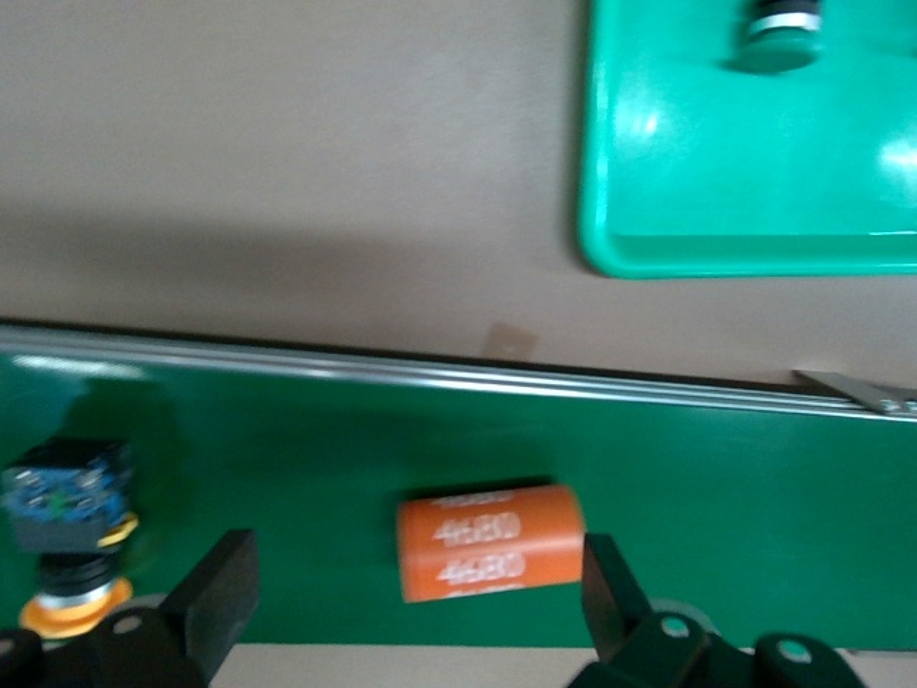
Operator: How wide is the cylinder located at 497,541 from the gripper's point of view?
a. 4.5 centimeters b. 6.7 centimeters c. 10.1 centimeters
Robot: a
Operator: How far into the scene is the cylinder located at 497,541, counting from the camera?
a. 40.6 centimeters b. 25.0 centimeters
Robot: b
